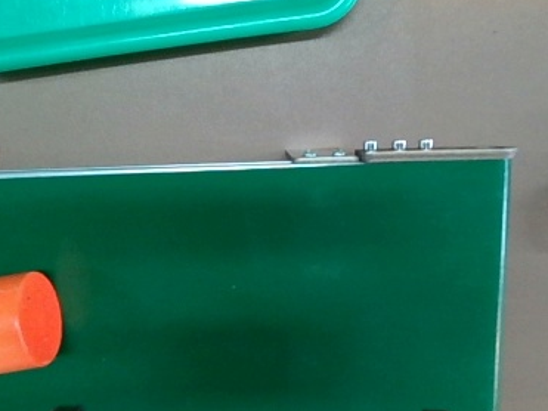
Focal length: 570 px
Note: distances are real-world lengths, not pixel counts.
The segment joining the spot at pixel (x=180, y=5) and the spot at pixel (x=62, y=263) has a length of 16.1cm.
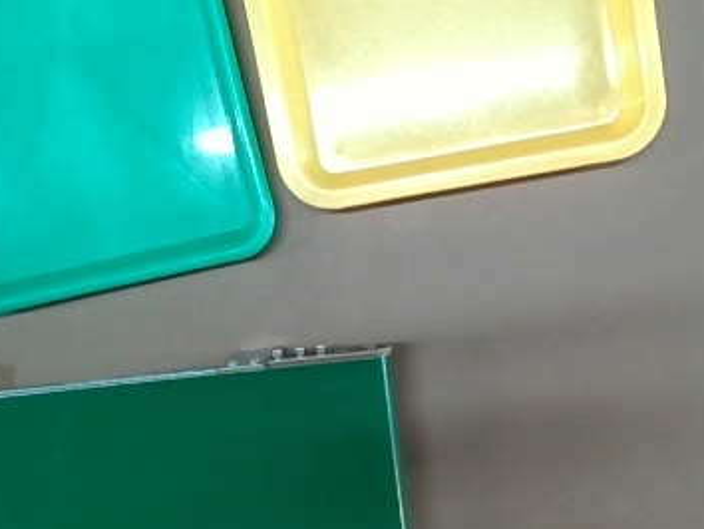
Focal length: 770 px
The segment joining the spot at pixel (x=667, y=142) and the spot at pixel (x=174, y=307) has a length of 37.6cm.
